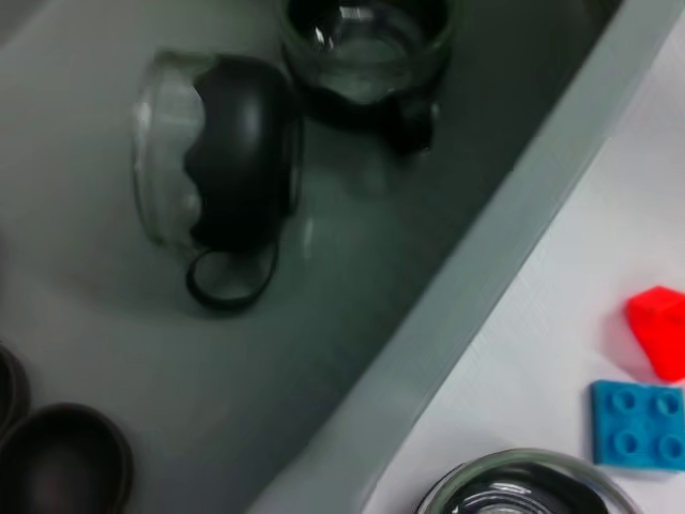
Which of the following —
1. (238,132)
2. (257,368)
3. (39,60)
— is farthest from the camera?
(39,60)

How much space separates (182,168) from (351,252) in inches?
3.46

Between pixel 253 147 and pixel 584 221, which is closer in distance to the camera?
pixel 253 147

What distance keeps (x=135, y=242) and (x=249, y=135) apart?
90mm

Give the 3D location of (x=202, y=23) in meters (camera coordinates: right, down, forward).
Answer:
(-0.065, -0.116, 0.320)

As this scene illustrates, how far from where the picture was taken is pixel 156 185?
22.3 centimetres

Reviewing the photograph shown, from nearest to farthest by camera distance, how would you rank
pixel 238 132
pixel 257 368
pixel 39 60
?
pixel 238 132, pixel 257 368, pixel 39 60

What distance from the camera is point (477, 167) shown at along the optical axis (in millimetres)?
291

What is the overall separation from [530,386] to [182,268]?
0.495ft

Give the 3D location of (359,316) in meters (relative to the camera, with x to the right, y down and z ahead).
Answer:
(0.010, 0.023, 0.269)

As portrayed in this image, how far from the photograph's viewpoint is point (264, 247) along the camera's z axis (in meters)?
0.281

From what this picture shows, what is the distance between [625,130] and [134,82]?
0.229 metres

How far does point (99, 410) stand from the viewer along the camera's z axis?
10.07 inches

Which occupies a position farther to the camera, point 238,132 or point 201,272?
point 201,272

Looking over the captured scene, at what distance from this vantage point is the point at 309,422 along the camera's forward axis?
253 mm

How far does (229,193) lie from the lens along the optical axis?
0.223 metres

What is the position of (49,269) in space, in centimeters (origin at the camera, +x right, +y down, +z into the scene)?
(-12.0, 0.3, 27.7)

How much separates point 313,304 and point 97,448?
98 mm

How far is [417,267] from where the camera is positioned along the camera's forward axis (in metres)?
0.276

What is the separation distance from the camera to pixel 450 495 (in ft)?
0.716

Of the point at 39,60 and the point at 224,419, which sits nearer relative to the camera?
the point at 224,419

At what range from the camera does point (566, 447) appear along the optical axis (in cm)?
25.2

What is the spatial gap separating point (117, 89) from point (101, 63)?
1.7 centimetres
